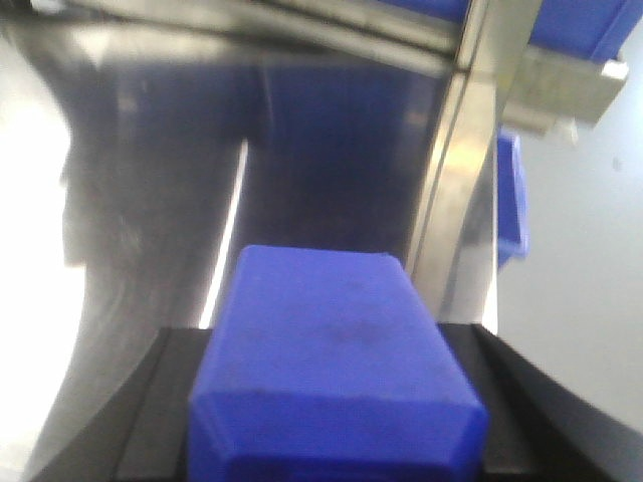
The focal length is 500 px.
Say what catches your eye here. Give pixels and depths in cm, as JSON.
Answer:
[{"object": "steel table", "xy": [151, 151], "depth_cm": 43.3}]

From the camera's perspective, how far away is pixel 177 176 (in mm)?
413

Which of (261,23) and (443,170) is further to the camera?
(261,23)

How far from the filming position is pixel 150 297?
1.088 ft

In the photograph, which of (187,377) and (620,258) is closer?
(187,377)

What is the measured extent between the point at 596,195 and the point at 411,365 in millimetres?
1684

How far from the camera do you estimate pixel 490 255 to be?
0.371 metres

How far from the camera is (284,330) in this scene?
84 mm

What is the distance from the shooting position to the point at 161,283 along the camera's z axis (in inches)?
13.35

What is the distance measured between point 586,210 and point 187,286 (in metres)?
1.454

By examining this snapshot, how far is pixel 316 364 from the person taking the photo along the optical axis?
0.245ft

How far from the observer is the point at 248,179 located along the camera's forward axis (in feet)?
1.358

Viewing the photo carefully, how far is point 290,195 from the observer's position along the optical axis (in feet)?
1.320

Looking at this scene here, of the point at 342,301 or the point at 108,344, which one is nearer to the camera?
the point at 342,301

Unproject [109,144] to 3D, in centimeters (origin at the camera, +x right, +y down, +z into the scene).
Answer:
(-18.5, -7.1, 43.7)

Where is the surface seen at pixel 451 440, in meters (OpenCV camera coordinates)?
(0.017, 0.027, 0.064)

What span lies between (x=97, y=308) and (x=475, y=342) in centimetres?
28.4

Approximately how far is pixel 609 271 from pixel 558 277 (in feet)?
0.484
